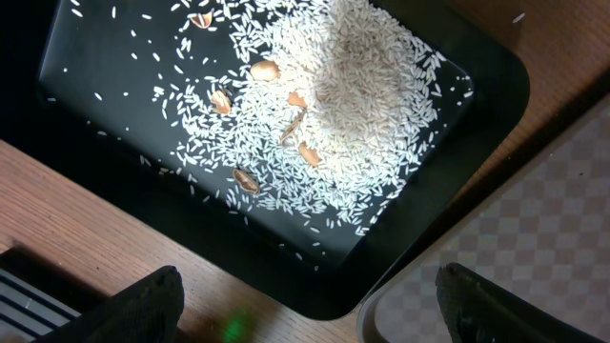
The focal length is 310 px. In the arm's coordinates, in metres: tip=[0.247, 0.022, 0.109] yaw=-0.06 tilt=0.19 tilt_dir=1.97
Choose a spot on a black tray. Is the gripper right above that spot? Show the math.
Black tray: at (96, 158)
Spot straight below the gripper: (320, 173)
Error right in the image ≈ -0.150 m
Error up in the image ≈ 0.008 m
Image right, in the arm's axes = (cos(yaw), sin(yaw)) = (cos(-0.06), sin(-0.06)) = (0.998, -0.060)
Image up, in the arm's axes = (-sin(yaw), cos(yaw)) = (0.060, 0.998)
Move = error right × image right + error up × image up = -0.150 × (0.998, -0.060) + 0.008 × (0.060, 0.998) = (-0.149, 0.017) m
New position = tip + move = (0.247, 0.022) + (-0.149, 0.017) = (0.098, 0.039) m
Distance to move = √((-0.149)² + 0.017²) = 0.150 m
Lined up (within 0.02 m)? 0.150 ≥ 0.02, so no
